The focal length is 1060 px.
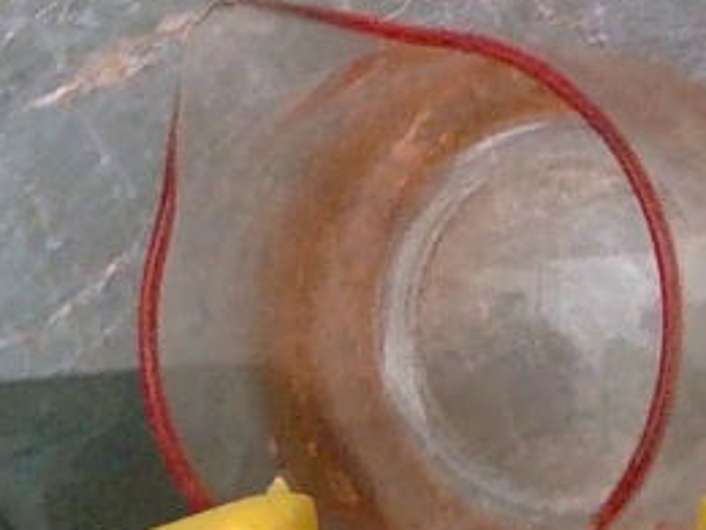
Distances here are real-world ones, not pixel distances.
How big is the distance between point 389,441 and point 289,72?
85 mm

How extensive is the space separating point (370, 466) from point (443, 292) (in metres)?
0.038

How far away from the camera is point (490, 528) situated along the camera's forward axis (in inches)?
8.55

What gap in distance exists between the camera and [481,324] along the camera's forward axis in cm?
22.2

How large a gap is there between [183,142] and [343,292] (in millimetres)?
56

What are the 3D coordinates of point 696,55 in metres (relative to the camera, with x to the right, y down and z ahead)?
(0.069, -0.042, 0.204)

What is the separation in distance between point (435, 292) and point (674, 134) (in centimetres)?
6.0

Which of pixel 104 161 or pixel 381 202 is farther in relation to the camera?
pixel 104 161

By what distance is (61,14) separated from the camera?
11.01 inches

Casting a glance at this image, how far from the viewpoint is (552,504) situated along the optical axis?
213 mm

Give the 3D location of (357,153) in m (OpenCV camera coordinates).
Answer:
(0.001, -0.024, 0.229)

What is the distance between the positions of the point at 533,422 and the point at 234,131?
0.094m

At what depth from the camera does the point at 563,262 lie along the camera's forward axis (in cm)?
21.4

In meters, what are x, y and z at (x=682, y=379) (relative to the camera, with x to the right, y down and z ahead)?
(0.062, 0.022, 0.198)

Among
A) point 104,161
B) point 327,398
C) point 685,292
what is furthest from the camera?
point 104,161

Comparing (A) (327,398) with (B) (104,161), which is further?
(B) (104,161)

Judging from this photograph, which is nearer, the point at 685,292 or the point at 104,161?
the point at 685,292

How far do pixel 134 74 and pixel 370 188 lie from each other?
0.075 metres

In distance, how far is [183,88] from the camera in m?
0.258

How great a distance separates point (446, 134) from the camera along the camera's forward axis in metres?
0.223

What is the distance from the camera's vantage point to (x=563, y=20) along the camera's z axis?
21.7 cm

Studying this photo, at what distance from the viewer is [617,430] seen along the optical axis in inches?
8.16

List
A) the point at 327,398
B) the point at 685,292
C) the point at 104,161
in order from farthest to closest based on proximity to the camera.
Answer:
the point at 104,161
the point at 327,398
the point at 685,292
